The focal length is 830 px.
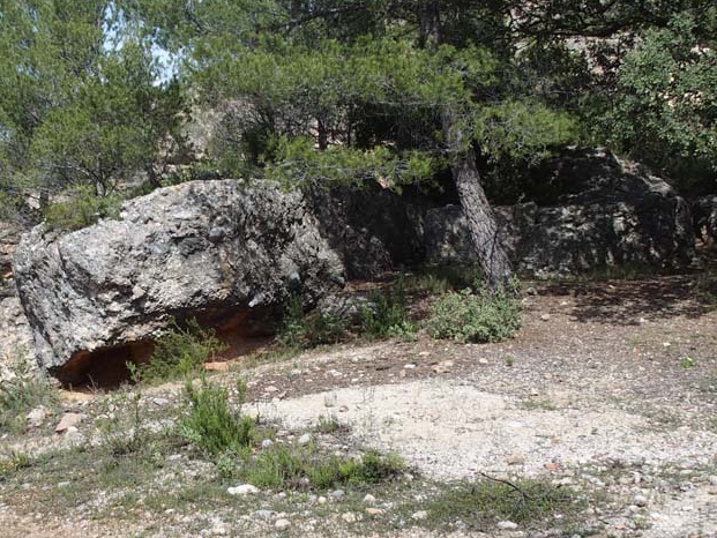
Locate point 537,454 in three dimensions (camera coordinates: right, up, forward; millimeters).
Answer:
(1390, -1469, 6713)

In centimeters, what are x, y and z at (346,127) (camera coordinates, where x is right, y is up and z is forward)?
(-23, 238, 1423)

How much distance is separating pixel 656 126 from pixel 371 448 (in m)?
5.84

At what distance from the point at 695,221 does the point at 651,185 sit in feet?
4.52

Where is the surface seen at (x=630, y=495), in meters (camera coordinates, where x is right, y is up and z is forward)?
(1.83, -1.55, 5.87)

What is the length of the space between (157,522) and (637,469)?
11.6 feet

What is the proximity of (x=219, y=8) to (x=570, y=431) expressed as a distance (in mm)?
6805

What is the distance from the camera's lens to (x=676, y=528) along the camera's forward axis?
17.3 feet

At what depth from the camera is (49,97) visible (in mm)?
13632

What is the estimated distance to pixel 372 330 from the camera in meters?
11.2

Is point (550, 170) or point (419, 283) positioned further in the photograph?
point (550, 170)

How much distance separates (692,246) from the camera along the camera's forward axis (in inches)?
583

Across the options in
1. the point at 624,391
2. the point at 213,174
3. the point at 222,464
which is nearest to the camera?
the point at 222,464

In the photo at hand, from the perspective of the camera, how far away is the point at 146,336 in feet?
34.9

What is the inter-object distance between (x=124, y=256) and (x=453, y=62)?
16.0 feet

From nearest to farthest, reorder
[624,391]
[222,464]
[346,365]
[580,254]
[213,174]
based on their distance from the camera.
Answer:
[222,464] < [624,391] < [346,365] < [213,174] < [580,254]

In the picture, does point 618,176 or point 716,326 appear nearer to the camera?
point 716,326

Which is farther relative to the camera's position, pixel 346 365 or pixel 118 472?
pixel 346 365

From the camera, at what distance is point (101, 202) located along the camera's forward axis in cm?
1129

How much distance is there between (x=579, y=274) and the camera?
1395cm

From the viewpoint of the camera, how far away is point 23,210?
1435cm

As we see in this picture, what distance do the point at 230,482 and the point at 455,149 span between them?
20.6 feet

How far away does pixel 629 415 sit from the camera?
7.60 metres
